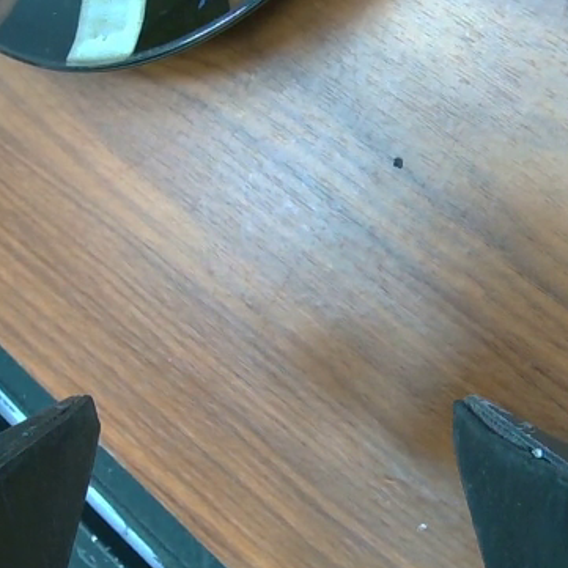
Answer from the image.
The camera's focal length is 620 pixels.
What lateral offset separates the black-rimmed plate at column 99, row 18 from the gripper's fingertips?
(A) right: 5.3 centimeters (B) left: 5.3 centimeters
B
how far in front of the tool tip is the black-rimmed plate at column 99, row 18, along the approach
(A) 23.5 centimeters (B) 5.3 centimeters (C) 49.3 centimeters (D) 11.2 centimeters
D
